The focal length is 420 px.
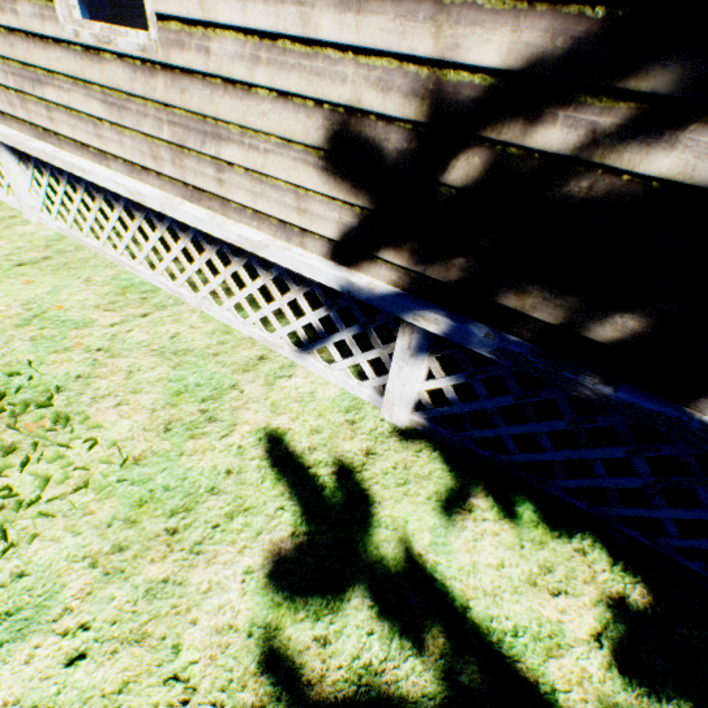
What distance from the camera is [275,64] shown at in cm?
213

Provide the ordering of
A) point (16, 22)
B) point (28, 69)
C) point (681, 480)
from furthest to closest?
1. point (28, 69)
2. point (16, 22)
3. point (681, 480)

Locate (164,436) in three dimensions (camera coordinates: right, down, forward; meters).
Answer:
(-1.29, 0.56, 2.78)

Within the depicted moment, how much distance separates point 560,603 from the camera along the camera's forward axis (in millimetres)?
2286

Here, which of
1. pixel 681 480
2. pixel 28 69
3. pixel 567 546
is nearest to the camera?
pixel 681 480

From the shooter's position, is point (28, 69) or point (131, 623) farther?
point (28, 69)

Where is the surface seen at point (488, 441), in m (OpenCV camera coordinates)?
(0.96, 0.63, 3.07)

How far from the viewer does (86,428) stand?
9.04ft

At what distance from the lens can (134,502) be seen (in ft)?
7.91

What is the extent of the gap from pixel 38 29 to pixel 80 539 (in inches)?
142

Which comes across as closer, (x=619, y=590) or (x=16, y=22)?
(x=619, y=590)

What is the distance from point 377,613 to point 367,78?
2.60 meters

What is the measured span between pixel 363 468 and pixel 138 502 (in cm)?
138

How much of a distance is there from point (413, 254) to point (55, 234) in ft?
14.9

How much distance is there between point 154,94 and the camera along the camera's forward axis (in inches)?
106

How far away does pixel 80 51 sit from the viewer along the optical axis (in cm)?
287

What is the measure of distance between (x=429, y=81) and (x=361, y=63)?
1.14 ft

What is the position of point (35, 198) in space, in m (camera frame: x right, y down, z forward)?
(-3.70, -1.80, 4.67)

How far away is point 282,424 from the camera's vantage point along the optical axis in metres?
2.97

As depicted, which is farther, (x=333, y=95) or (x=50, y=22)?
(x=50, y=22)

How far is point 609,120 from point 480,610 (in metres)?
2.29

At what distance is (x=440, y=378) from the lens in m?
2.73

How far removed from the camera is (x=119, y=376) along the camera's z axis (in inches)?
124
